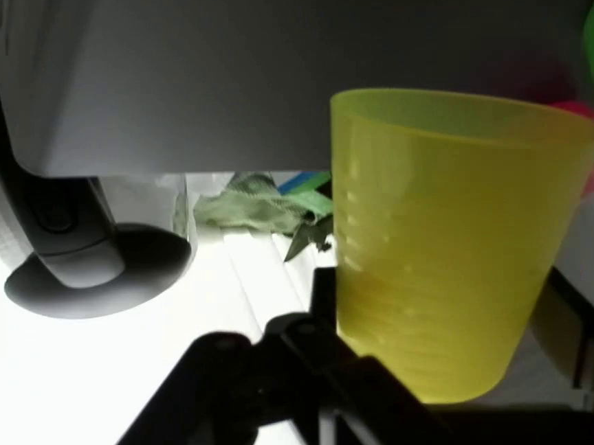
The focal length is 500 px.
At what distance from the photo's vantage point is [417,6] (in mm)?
171

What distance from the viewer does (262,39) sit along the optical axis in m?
0.161

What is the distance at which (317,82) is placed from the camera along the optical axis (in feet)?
0.629

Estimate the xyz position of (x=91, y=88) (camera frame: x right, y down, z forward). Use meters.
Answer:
(-0.060, -0.040, 0.156)

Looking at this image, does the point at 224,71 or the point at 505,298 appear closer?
the point at 505,298

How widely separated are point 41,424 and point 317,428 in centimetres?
60.6

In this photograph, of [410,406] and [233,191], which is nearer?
[410,406]

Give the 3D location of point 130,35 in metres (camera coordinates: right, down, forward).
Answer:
(-0.044, -0.051, 0.142)

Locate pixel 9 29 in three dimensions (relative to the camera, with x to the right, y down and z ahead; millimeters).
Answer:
(-84, -57, 159)

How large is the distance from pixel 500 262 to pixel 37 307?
28.7 centimetres

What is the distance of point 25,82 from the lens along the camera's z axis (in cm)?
15.6

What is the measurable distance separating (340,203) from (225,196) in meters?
0.552

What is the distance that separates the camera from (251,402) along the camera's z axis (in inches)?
4.52

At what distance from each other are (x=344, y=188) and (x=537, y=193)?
4.6 cm

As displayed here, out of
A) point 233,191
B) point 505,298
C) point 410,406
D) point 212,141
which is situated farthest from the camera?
point 233,191

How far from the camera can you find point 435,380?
136mm

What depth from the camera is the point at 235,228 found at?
77.5 centimetres

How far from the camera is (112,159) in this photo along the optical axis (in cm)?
19.5

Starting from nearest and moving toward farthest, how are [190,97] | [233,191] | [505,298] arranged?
[505,298]
[190,97]
[233,191]

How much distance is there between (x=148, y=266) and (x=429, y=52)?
0.227 meters

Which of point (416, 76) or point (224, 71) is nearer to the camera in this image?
point (224, 71)

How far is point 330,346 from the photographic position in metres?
0.111

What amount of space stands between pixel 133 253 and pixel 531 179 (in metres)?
0.272
